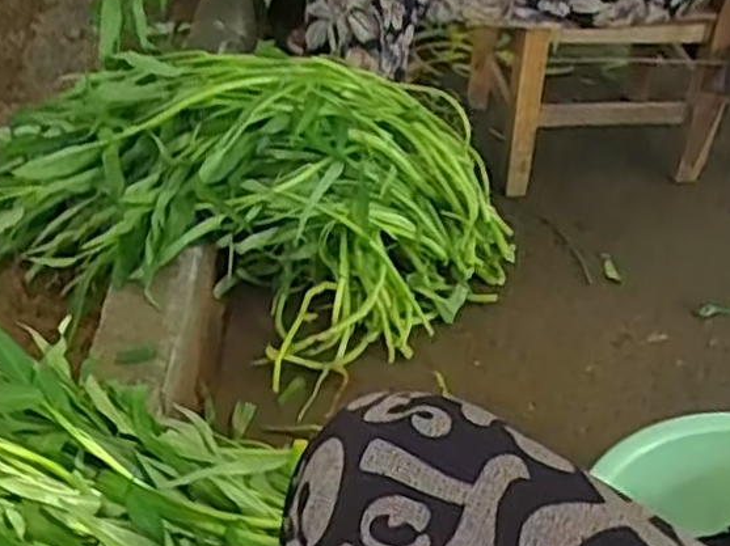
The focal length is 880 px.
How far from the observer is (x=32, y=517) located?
645 mm

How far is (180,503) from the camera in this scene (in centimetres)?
72.0

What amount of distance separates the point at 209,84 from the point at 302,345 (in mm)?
337

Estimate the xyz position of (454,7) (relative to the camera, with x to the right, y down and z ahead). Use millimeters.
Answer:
(121, -362, 1222)

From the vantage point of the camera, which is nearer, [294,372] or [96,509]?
[96,509]

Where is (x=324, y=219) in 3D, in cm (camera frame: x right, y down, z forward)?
(-5.0, -6.6, 108.6)

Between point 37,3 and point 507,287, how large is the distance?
125.7 centimetres

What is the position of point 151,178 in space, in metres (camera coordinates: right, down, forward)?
(-0.245, -0.108, 1.005)

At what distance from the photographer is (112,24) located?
118.9 cm

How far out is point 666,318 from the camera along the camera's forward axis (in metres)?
1.19

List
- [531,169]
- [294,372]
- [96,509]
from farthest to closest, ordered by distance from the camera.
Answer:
[531,169], [294,372], [96,509]

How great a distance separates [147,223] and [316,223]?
0.684 feet

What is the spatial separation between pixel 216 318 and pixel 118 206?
0.22 m

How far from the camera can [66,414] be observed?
682 millimetres

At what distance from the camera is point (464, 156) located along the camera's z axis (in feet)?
3.84

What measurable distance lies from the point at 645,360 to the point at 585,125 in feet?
1.41

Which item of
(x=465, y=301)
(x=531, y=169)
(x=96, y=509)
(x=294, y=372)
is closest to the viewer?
(x=96, y=509)

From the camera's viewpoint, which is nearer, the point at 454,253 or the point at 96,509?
the point at 96,509

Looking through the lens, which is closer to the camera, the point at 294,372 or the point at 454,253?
the point at 294,372

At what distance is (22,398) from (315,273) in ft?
1.77

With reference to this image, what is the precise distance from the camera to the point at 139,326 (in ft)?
3.08

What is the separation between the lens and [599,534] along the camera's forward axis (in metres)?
0.35

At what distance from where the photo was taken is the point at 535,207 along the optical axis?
138.1 cm
